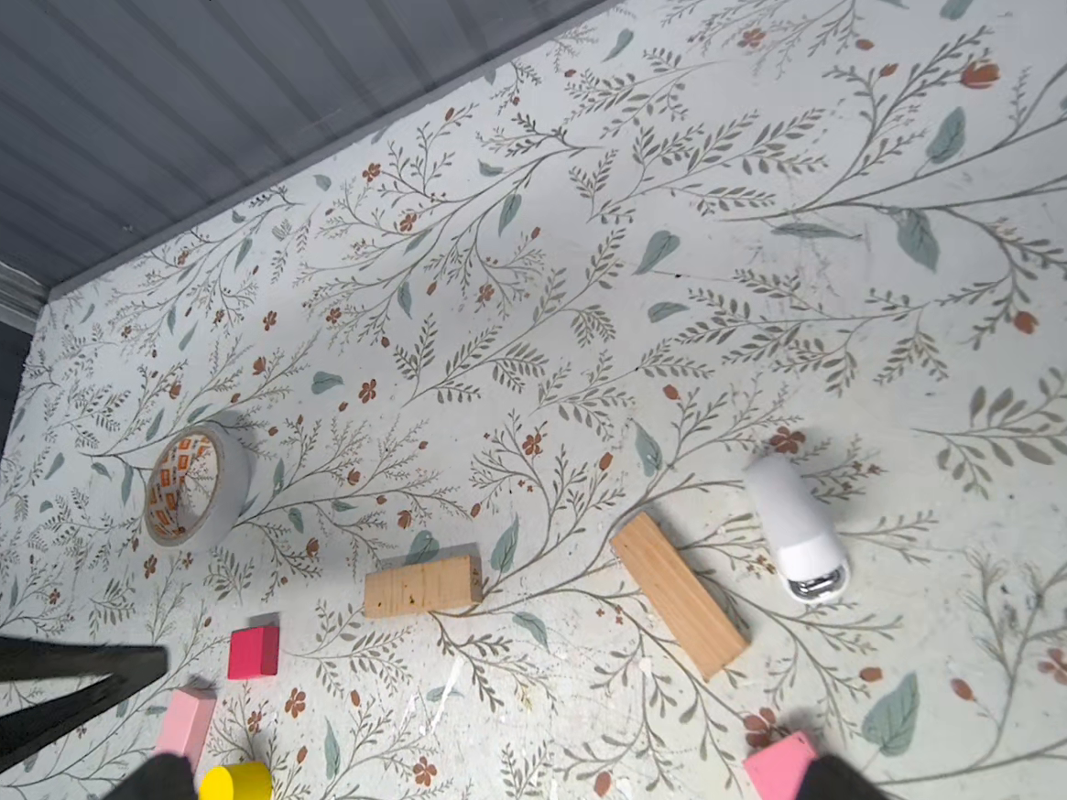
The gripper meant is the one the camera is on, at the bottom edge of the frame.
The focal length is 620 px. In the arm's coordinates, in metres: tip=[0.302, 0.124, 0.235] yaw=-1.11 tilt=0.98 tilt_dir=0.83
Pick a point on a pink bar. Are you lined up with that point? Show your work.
Pink bar: at (776, 768)
Spot straight below the gripper: (727, 747)
Offset right in the image ~ 0.021 m
Offset up in the image ~ -0.006 m
Image right, in the arm's axes = (cos(yaw), sin(yaw)) = (cos(-1.11), sin(-1.11)) = (0.445, -0.896)
Image up, in the arm's axes = (-sin(yaw), cos(yaw)) = (0.896, 0.445)
Move = offset right * image right + offset up * image up = 0.021 * (0.445, -0.896) + (-0.006) * (0.896, 0.445) = (0.004, -0.021) m
New position = tip + move = (0.302, 0.124) + (0.004, -0.021) = (0.306, 0.103) m
Distance to move = sqrt(0.004**2 + (-0.021)**2) = 0.021 m
Lined up (within 0.02 m)? 0.021 >= 0.02, so no
